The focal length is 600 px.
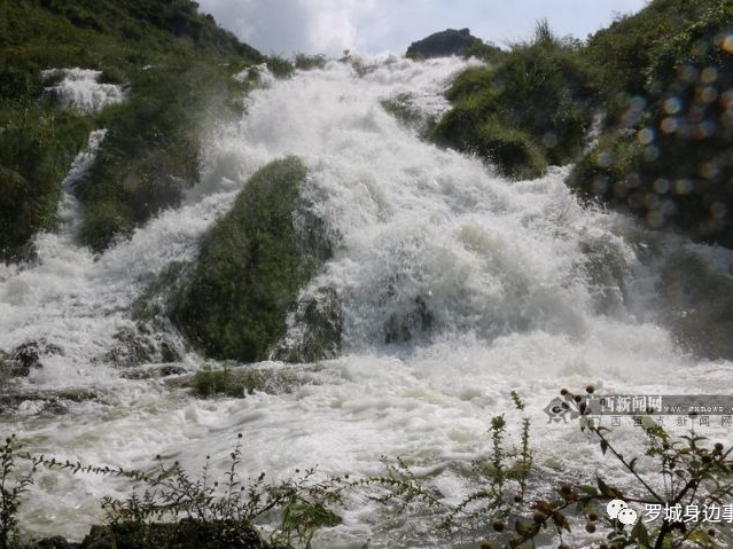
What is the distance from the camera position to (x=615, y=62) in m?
16.1

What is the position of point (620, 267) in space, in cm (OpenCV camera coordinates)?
(438, -12, 1037)

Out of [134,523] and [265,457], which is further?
[265,457]

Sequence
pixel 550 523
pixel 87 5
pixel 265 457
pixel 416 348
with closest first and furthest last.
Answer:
pixel 550 523 < pixel 265 457 < pixel 416 348 < pixel 87 5

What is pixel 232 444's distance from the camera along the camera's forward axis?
19.8 feet

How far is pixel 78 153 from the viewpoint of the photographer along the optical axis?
12772mm

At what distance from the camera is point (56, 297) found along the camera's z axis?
9447 mm

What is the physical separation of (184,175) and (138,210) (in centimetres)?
118

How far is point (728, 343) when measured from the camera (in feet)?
29.3

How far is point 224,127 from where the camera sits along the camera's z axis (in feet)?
44.3

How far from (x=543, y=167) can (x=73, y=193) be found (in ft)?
33.7

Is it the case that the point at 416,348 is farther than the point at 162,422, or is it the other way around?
the point at 416,348

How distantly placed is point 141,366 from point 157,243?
2.86m

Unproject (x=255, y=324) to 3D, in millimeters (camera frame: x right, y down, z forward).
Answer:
(-1720, 780, 9177)

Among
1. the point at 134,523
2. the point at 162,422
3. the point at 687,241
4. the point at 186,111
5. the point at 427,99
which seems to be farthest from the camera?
the point at 427,99

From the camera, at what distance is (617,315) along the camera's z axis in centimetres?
982

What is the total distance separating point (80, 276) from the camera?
1009 centimetres

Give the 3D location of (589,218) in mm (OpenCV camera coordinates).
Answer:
(4314, -1090, 11623)

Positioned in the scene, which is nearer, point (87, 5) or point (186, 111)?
point (186, 111)

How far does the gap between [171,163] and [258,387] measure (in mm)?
6417

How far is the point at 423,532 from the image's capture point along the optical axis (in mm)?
4222

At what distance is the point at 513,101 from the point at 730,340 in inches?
377

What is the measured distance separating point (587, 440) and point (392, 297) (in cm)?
455
